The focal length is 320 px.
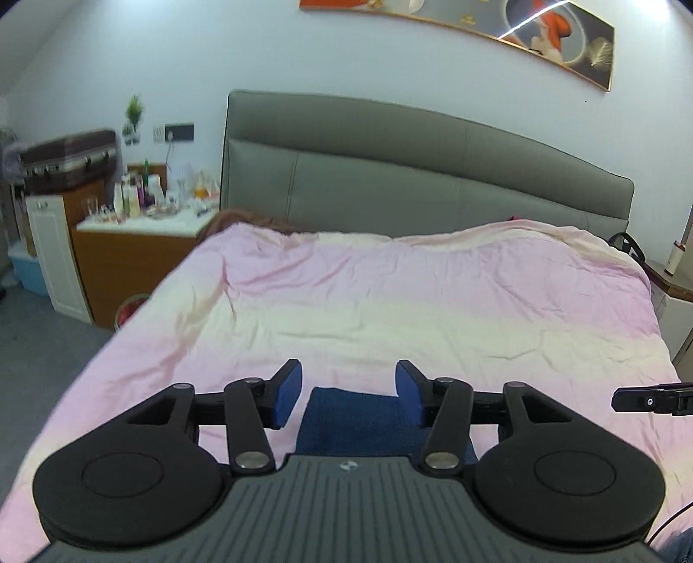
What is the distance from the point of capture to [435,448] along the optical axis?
0.065 m

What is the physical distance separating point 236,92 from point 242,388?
136.8cm

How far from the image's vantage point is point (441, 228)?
1.134 meters

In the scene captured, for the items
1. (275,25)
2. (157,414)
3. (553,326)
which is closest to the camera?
(157,414)

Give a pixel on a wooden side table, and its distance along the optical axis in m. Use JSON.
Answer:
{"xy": [143, 234], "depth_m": 1.021}

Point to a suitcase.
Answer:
[69,158]

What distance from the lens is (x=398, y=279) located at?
856 millimetres

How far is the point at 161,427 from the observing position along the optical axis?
2.54 inches

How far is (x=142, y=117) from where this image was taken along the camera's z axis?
1.165 m

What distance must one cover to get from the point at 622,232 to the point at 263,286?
1.585 meters

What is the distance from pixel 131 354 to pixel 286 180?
0.854 m

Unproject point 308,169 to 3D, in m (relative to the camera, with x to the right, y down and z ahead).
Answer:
(-0.152, -0.445, 1.127)

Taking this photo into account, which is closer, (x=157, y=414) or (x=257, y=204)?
(x=157, y=414)

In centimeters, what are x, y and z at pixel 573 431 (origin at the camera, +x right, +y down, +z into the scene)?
(5.6, 3.5, 6.0)

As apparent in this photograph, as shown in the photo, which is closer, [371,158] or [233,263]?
[233,263]

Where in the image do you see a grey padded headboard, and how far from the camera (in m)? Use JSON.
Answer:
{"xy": [412, 173], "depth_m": 1.135}

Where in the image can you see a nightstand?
(676,282)

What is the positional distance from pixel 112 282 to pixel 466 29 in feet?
6.034

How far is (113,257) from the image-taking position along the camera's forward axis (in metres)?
1.063

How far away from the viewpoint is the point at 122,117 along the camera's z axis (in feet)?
3.784

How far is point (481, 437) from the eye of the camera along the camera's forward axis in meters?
0.458
